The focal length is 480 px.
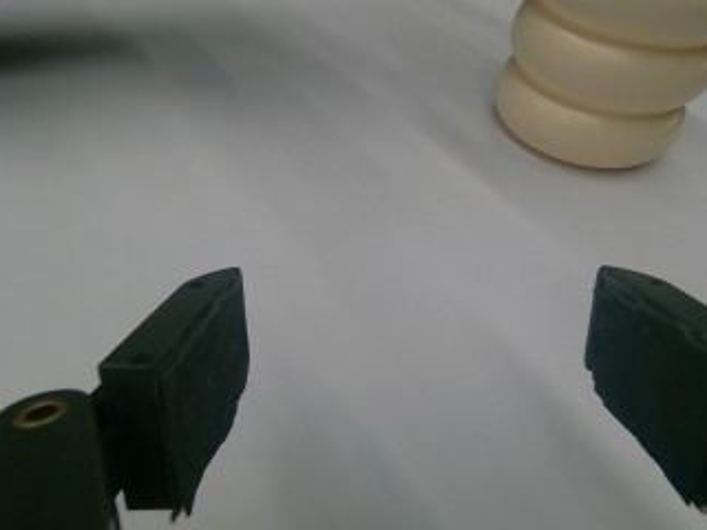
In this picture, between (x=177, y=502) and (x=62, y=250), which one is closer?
(x=177, y=502)

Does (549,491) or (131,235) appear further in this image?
(131,235)

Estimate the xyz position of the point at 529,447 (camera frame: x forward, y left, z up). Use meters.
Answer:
(0.148, -0.055, -0.057)

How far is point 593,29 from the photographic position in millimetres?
206

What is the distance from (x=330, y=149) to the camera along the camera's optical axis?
249 mm

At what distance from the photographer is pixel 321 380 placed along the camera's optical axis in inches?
6.31

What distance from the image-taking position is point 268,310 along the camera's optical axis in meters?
0.18

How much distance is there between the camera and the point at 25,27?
1.042ft

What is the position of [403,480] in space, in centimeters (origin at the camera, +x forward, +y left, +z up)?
(14.0, -1.5, -6.3)

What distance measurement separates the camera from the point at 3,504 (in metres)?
0.05

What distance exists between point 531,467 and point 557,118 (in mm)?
172

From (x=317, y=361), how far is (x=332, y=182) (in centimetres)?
9.8

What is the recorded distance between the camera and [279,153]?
0.803 ft

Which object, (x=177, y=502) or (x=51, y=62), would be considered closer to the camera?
(x=177, y=502)

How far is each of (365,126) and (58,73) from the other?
180mm

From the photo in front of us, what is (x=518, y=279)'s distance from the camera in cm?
19.6

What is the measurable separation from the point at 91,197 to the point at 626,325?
0.696 ft
